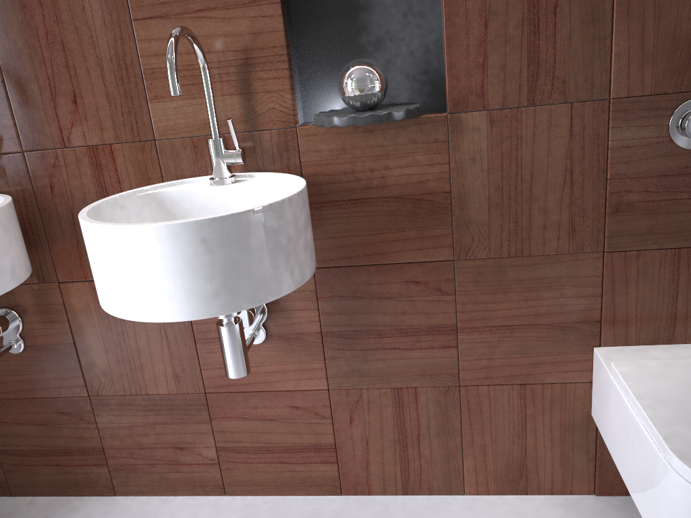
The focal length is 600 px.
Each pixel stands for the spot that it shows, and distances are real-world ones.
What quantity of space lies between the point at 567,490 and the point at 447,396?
39cm

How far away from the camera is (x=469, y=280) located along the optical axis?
1.33 meters

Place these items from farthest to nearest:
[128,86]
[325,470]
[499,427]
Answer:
[325,470]
[499,427]
[128,86]

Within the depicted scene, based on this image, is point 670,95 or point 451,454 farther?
point 451,454

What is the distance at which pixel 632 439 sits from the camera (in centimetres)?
111

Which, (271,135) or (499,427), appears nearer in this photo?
(271,135)

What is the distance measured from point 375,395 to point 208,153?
27.2 inches

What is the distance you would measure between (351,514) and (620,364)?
2.45 feet

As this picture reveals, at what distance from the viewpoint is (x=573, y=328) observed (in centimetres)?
134

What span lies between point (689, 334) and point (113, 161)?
1330mm

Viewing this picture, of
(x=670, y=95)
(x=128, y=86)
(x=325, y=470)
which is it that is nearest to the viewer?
(x=670, y=95)

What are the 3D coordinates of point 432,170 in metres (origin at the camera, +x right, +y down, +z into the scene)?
(0.18, -0.19, 1.26)

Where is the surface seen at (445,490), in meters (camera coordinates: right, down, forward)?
(0.25, 0.59, 1.52)

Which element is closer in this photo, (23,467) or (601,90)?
(601,90)

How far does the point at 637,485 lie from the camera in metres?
1.10

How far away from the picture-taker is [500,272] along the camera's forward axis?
1318 millimetres

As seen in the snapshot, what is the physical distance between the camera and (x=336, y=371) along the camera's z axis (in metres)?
1.45

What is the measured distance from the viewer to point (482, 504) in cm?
149

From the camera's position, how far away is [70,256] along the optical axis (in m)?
1.43

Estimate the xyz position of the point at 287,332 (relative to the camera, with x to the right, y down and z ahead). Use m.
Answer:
(-0.14, 0.18, 1.43)

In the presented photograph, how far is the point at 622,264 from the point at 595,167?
220 mm

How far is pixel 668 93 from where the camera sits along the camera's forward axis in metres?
1.16

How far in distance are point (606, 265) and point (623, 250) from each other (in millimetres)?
45
